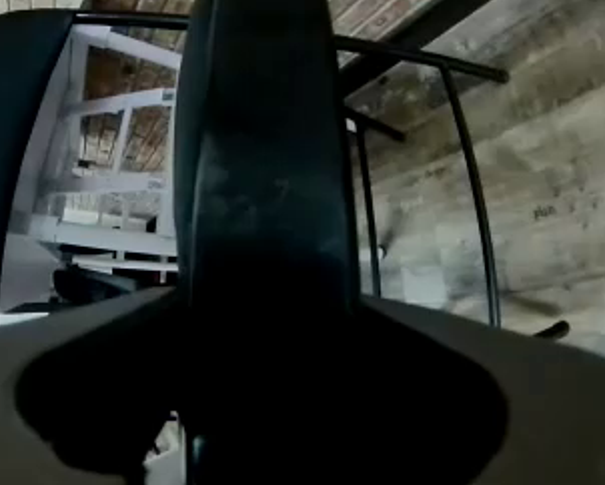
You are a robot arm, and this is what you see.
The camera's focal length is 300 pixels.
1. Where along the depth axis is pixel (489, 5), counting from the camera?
47.6 centimeters
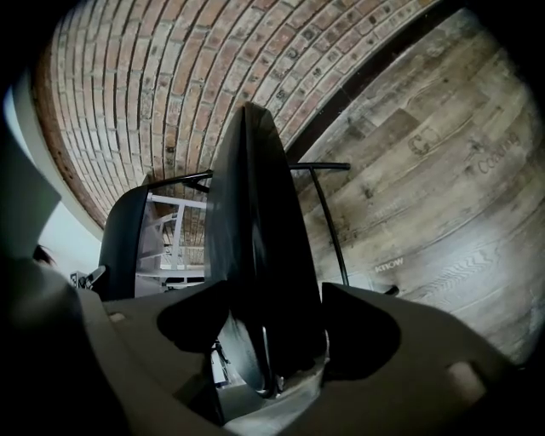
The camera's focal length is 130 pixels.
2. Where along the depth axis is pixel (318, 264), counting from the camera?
48.6 centimeters
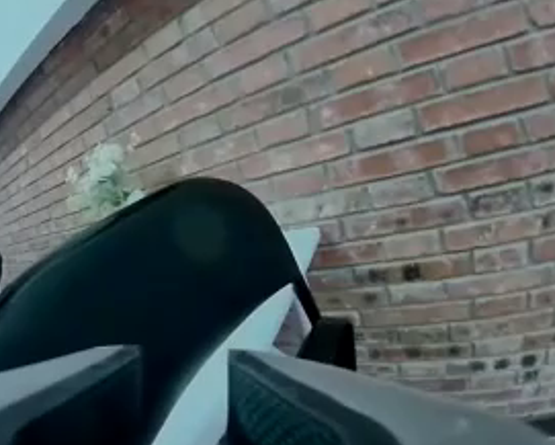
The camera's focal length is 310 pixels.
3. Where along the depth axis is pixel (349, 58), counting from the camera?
52.5 centimeters
